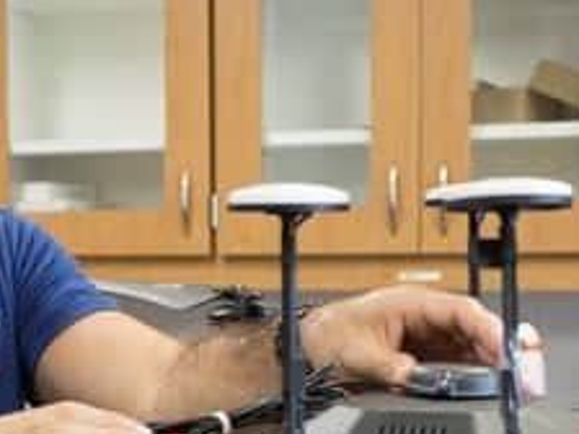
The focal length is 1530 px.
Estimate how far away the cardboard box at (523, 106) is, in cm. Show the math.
Endpoints: (471, 105), (562, 105)
Actual span ≈ 15.7 cm
Span in the image = 562 − 471 = 91 px
Distance = focal length × actual span ÷ span in the image = 1530 × 15.7 ÷ 91 = 264.0 cm
